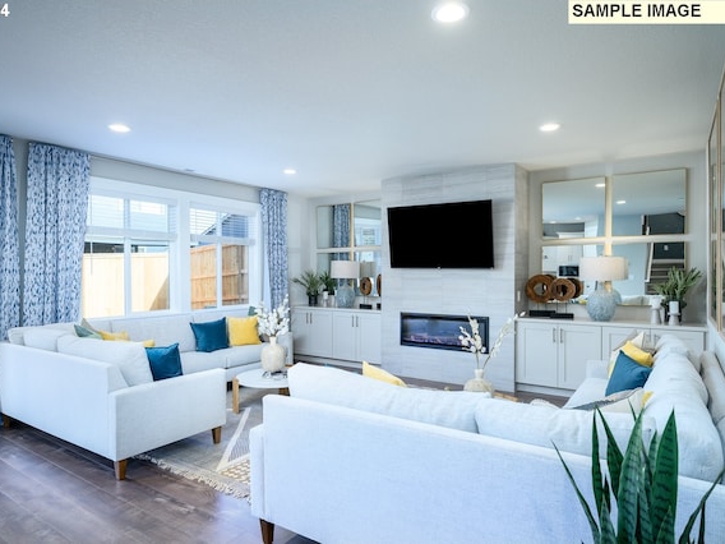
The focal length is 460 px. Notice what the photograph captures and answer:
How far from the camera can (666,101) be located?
3.23 meters

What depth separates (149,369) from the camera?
329 cm

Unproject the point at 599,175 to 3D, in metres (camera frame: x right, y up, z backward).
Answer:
(2.68, 1.09, -5.16)

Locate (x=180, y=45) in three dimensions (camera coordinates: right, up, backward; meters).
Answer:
(-0.97, 1.20, -2.41)

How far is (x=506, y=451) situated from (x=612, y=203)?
4.44 meters

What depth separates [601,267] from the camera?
459 cm

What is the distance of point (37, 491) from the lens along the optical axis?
2.79m

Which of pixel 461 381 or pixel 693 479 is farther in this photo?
pixel 461 381

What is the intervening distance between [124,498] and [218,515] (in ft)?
2.11

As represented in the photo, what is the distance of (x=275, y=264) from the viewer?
6.77m

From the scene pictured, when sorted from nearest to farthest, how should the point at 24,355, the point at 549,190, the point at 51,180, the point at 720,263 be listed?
the point at 720,263 < the point at 24,355 < the point at 51,180 < the point at 549,190

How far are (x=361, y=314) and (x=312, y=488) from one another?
4.45 meters

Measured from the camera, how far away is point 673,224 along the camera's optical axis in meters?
4.83

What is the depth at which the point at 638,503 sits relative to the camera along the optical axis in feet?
3.72

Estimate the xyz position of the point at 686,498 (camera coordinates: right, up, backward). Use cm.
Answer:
(94, -66, -132)

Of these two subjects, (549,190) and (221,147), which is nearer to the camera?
(221,147)

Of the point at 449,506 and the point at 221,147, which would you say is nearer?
the point at 449,506

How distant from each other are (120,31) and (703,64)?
10.5ft

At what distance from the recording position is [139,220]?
531cm

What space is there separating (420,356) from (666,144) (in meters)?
3.47

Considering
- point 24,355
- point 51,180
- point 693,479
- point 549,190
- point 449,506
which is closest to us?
point 693,479

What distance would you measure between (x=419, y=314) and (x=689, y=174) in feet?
10.7

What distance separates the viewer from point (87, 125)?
12.3 ft
